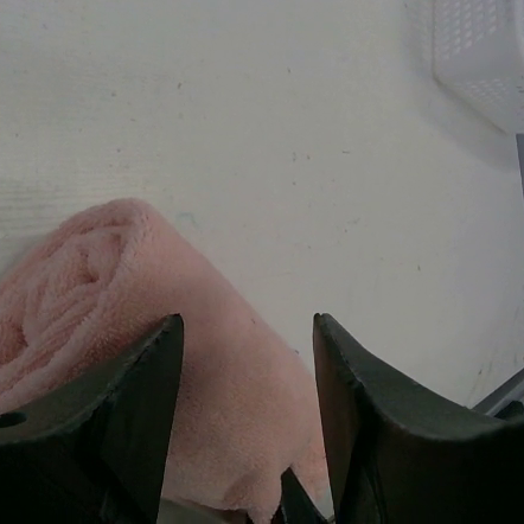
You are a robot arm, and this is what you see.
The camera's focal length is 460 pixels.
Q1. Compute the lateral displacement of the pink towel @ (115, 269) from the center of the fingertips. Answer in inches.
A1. That's 1.4 in left.

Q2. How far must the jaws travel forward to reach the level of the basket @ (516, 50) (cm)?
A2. Approx. 31.9 cm.

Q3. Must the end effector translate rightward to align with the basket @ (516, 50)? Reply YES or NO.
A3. YES

